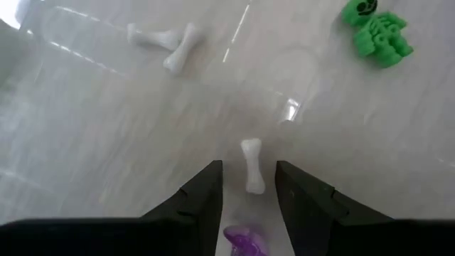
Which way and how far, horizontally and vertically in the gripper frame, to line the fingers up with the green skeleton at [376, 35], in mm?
right: 53mm, then up: 60mm
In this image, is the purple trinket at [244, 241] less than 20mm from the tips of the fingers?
no
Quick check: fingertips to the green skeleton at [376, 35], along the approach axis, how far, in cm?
0.9cm
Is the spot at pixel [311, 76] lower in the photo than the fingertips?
no
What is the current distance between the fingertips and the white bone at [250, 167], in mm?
5mm
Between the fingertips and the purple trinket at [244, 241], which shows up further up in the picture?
the fingertips
